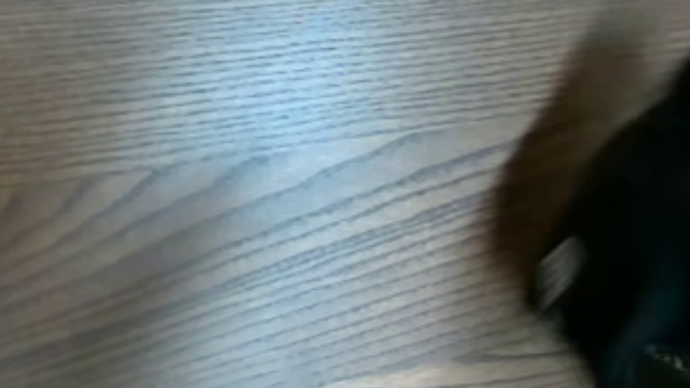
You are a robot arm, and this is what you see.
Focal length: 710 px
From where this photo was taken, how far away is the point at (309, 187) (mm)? It's roughly 357 mm from the lens.
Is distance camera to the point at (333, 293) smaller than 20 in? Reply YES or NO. YES.
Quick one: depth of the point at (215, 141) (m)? Approximately 0.344 m.
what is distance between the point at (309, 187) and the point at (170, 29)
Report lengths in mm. Looks like 104 mm.
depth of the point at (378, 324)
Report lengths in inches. The depth is 14.6 in.
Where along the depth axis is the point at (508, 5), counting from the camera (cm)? 37.7 cm or so.
